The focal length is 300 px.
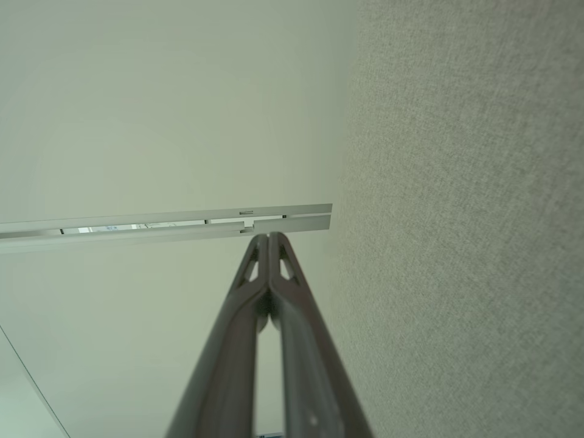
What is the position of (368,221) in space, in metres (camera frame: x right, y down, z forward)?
(0.072, 0.002, 0.297)

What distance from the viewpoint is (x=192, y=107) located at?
606 millimetres

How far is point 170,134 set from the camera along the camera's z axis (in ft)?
2.049

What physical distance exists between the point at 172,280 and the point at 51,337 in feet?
1.342

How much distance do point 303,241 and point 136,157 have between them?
0.466m

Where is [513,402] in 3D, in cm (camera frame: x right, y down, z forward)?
(10.3, 8.6, 14.8)

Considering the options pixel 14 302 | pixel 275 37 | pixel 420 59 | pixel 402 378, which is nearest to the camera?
pixel 420 59

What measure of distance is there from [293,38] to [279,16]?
1.81 inches

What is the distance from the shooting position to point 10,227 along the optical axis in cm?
63.7

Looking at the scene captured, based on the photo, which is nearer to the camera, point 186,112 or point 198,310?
point 186,112

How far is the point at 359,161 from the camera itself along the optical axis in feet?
1.039

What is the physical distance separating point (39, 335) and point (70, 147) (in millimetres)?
565

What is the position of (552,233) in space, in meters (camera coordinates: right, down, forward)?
(0.104, 0.006, 0.129)

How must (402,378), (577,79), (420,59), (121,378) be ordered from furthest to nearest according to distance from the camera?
(121,378), (402,378), (420,59), (577,79)

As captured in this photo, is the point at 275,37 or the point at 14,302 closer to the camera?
the point at 275,37

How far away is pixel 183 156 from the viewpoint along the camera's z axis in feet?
2.145

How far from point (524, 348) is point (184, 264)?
0.719 meters

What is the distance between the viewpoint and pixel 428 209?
20.6cm

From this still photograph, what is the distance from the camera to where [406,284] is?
232 mm

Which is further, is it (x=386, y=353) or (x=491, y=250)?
(x=386, y=353)

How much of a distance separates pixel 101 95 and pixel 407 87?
0.596 meters

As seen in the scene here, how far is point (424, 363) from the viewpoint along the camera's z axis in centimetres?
21.3

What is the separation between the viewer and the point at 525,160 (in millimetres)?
138
